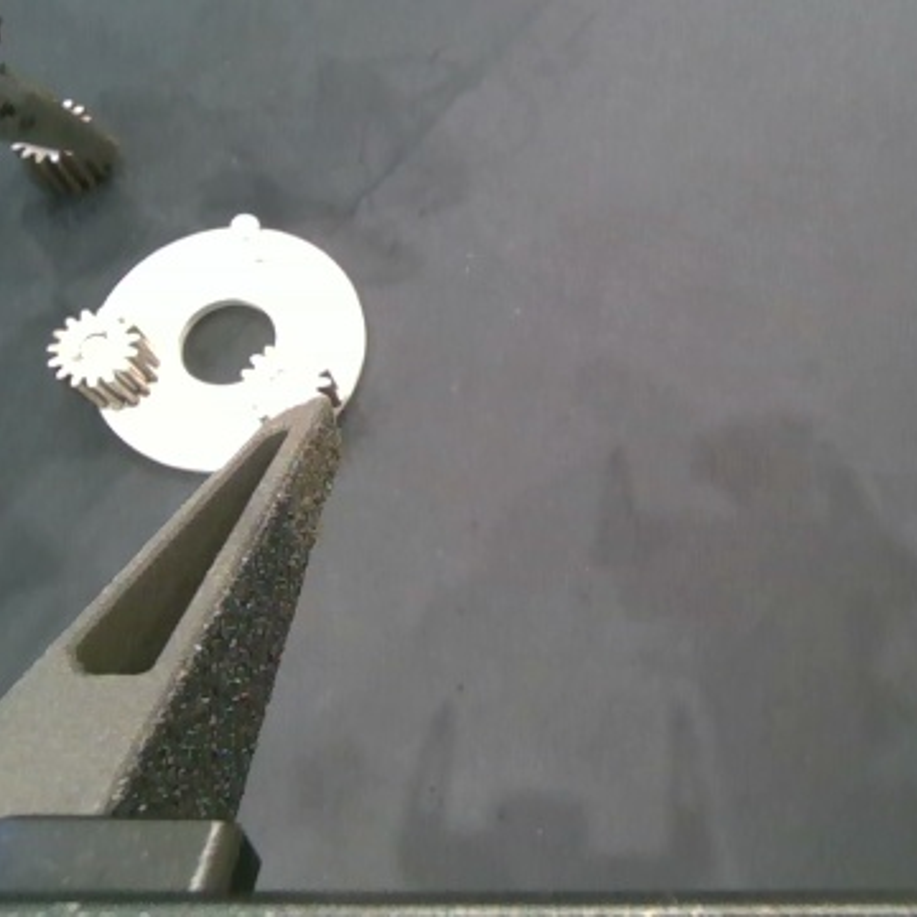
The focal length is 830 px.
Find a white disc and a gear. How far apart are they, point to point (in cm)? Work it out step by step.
White disc: at (243, 266), depth ≈ 43.3 cm
Gear: at (100, 352), depth ≈ 40.0 cm
Difference across the image ≈ 7.5 cm
Depth difference = 43.3 − 40.0 = 3.3 cm
Straight-line distance = √(difference across the image² + depth difference²) = √(7.5² + 3.3²) = 8.2 cm
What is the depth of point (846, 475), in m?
0.420
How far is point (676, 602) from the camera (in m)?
0.395
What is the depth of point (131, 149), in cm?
46.8
